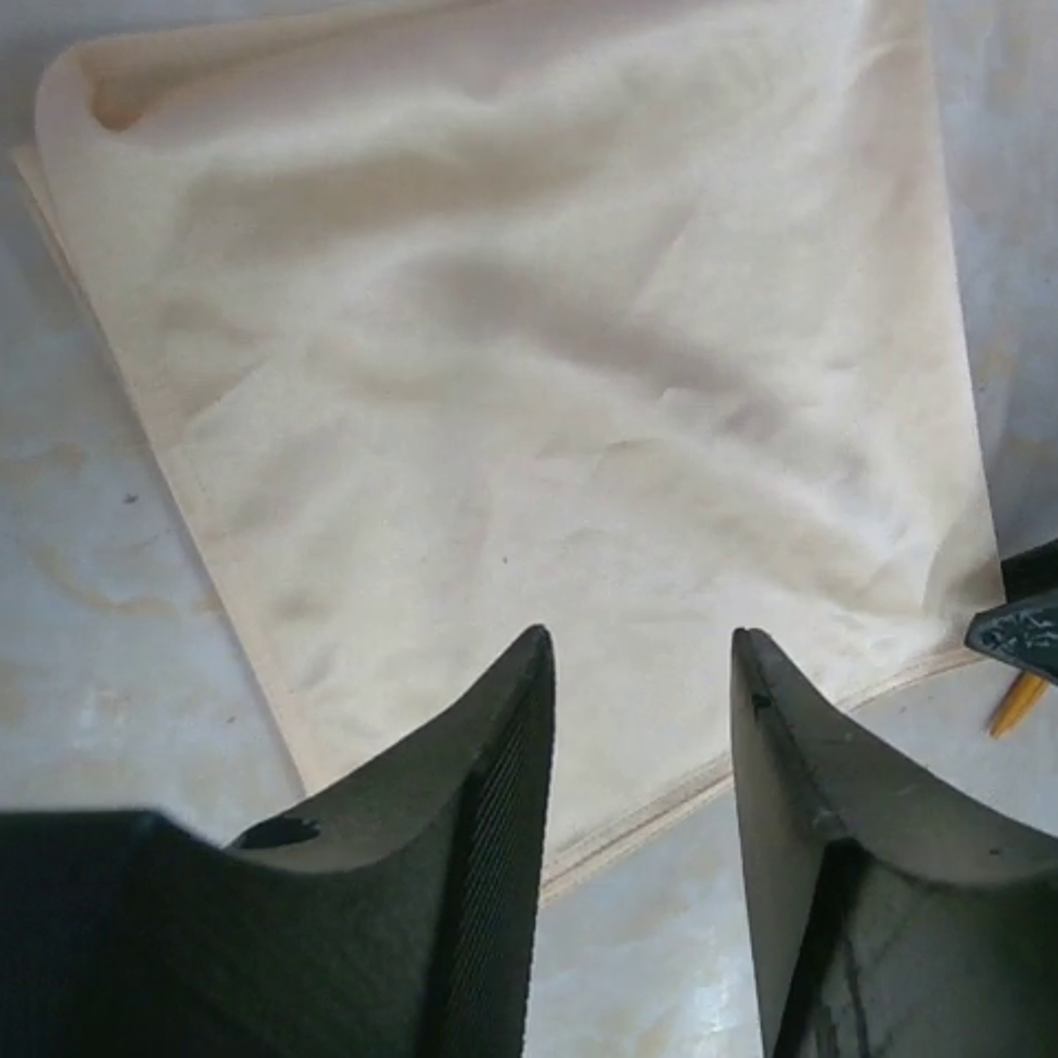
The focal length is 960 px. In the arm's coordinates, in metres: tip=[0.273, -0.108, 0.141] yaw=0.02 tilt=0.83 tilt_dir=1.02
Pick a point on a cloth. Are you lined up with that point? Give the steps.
Cloth: pixel (508, 254)
Spot straight below the gripper: (413, 525)
Gap right in the picture ≈ 0.027 m
Gap up in the picture ≈ 0.070 m
Picture right, in the arm's axes = (cos(yaw), sin(yaw)) = (cos(0.02), sin(0.02)) = (1.000, 0.020)
Picture up, in the arm's axes = (-sin(yaw), cos(yaw)) = (-0.020, 1.000)
Move = gap right × picture right + gap up × picture up = 0.027 × (1.000, 0.020) + 0.070 × (-0.020, 1.000) = (0.026, 0.071) m
New position = tip + move = (0.273, -0.108) + (0.026, 0.071) = (0.299, -0.037) m
Length of the move = √(0.026² + 0.071²) = 0.076 m
Lined up (within 0.02 m)? 0.076 ≥ 0.02, so no
